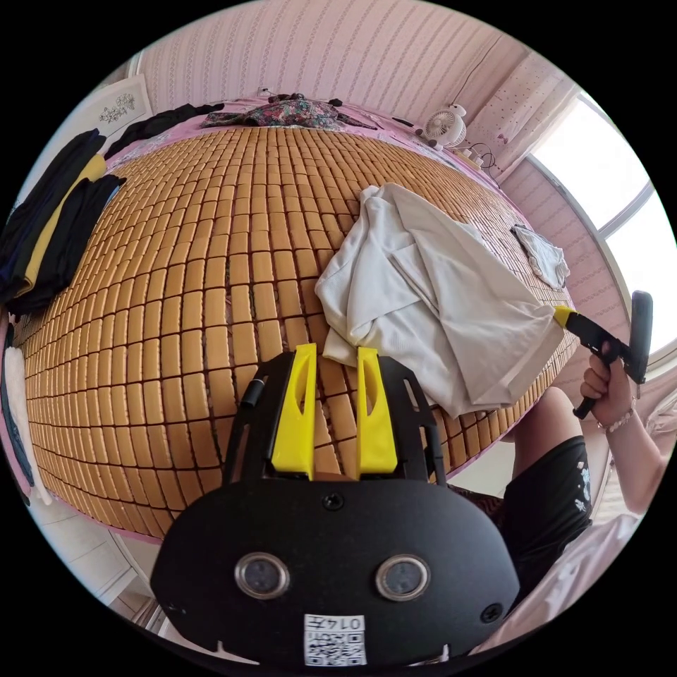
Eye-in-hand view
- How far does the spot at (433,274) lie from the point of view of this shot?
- about 24.8 centimetres
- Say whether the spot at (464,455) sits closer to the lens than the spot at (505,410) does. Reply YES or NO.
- YES
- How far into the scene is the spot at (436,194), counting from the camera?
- about 42.4 centimetres
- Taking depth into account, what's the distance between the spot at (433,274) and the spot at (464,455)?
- about 24.7 centimetres
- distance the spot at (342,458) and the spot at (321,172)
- about 49.4 centimetres
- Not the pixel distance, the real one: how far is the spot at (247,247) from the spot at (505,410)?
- about 44.7 centimetres
